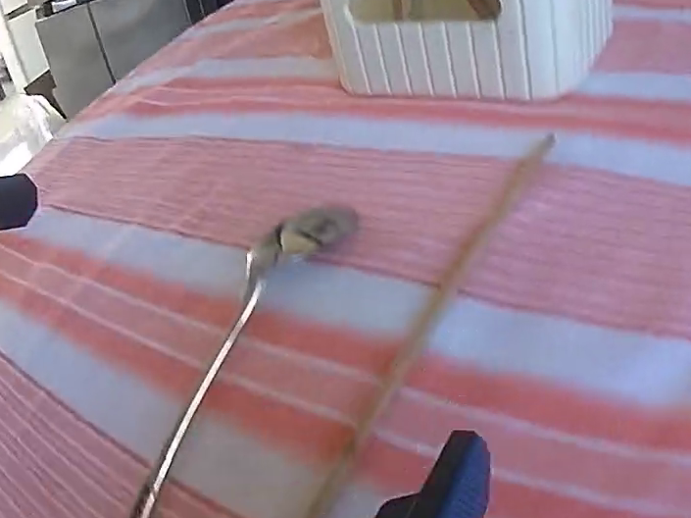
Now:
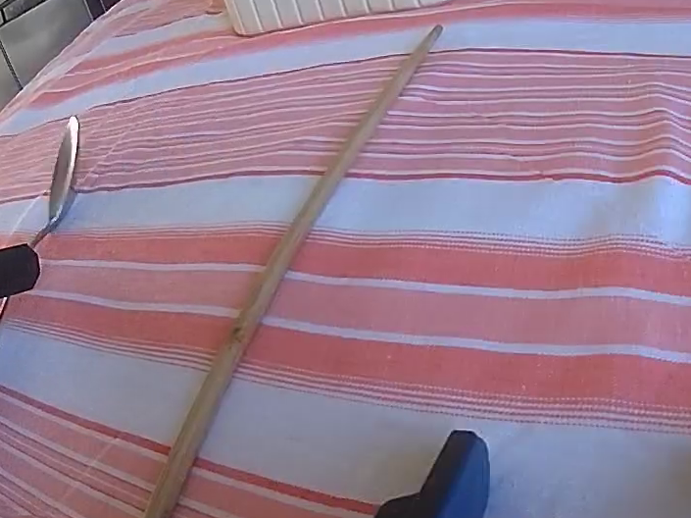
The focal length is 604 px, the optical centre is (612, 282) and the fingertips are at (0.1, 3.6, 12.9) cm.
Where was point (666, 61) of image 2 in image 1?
out of view
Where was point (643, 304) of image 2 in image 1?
out of view
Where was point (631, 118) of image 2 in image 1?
out of view
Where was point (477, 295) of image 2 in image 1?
[577, 444]
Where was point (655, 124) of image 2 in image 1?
out of view
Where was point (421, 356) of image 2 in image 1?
[523, 495]
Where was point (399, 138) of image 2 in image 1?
[510, 261]
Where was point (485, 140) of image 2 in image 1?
[591, 279]
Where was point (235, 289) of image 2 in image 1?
[348, 395]
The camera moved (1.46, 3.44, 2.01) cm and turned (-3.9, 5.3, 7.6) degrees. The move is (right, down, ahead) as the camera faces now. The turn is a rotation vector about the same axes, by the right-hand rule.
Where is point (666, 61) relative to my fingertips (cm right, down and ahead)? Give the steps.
In image 1: out of view, so can't triangulate
Depth ≈ 22.8 cm
Right of the camera ≈ 2.2 cm
Down from the camera ≈ -8.8 cm
From the fingertips = (right, down, depth) - fingertips = (2.2, -8.8, 22.8) - (0.1, 3.6, 12.9) = (2.1, -12.4, 9.9) cm
Between the fingers? no
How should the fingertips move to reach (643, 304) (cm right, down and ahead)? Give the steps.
In image 1: out of view, so can't triangulate
Depth ≈ 15.0 cm
Right of the camera = (x - centre x) · depth / focal length = (643 - 612) · 15.0 / 604 = 0.8 cm
Down from the camera = (y - centre y) · depth / focal length = (304 - 282) · 15.0 / 604 = 0.5 cm
From the fingertips = (right, down, depth) - fingertips = (0.8, 0.5, 15.0) - (0.1, 3.6, 12.9) = (0.7, -3.1, 2.1) cm
Between the fingers? no
